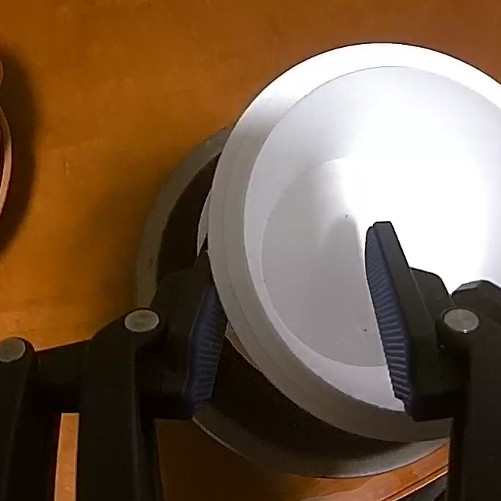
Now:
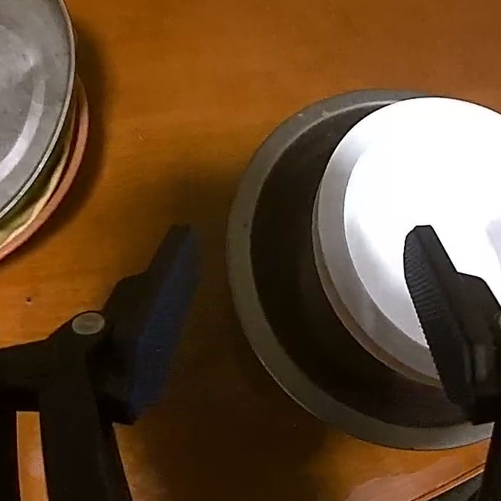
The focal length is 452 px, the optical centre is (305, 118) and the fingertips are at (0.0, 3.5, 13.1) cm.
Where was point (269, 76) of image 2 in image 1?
[193, 96]
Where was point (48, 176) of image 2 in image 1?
out of view
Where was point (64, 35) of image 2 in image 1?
out of view
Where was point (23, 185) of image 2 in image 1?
out of view
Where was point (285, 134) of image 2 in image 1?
[199, 156]
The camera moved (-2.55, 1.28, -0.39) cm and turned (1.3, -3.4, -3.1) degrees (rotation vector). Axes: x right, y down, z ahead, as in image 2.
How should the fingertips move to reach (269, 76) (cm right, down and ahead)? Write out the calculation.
Match in image 1: (193, 96)
Lens distortion: small
Corrected for the turn = (193, 96) rotated by (-1.3, 3.4, 3.1) degrees = (222, 101)
Parallax in x = 222 - 269 = -47 px
Pixels from centre = 222 - 305 = -83 px
Depth = (focal length * move right - pixels from centre * move ahead) / parallax = (452 * (-2.55) - (-83) * (-0.39)) / (-47) = (-1152.6 - 32.37) / (-47) = -1184.97 / (-47) = 25.2 cm
Right of the camera = (x - centre x) * depth / focal length = (269 - 305) * 25.2 / 452 = -2.0 cm
Down from the camera = (y - centre y) * depth / focal length = (76 - 118) * 25.2 / 452 = -2.3 cm
Offset = (right, down, depth) - fingertips = (-2.0, -2.3, 25.2) - (0.0, 3.5, 13.1) = (-2.0, -5.8, 12.1) cm
Would the fingertips close on that exact spot? no
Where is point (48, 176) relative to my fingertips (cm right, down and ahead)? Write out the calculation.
Match in image 1: out of view, so can't triangulate
Estimated depth ≈ 15.6 cm
Right of the camera ≈ -10.1 cm
Down from the camera ≈ 2.3 cm
Offset = (right, down, depth) - fingertips = (-10.1, 2.3, 15.6) - (0.0, 3.5, 13.1) = (-10.1, -1.2, 2.5) cm
Would the fingertips close on that exact spot? no
